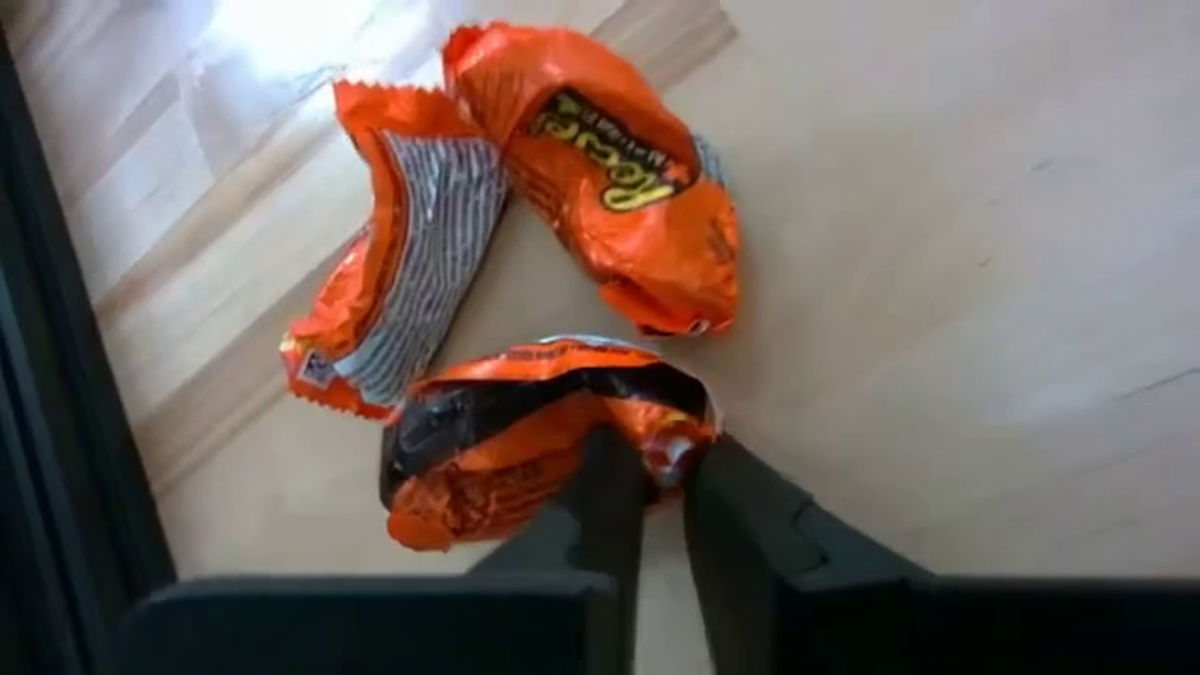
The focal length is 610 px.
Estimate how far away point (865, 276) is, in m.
0.108
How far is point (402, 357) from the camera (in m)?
0.129
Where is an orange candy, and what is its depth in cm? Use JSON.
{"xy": [535, 441], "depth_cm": 10.5}
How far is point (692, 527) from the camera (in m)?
0.095
